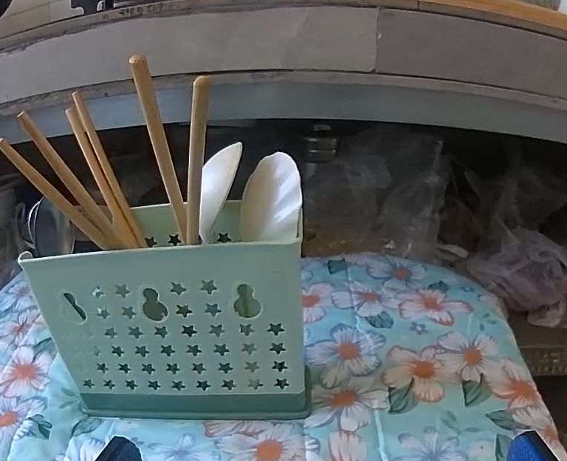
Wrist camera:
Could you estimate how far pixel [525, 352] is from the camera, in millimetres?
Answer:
Around 537 millimetres.
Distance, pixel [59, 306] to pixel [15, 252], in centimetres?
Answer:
Around 52.4 centimetres.
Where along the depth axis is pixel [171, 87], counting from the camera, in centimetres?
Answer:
Around 36.2 centimetres.
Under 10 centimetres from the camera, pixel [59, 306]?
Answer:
No.
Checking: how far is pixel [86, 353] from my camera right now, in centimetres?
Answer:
Around 28.3 centimetres.
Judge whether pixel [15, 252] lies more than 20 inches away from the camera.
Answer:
Yes.
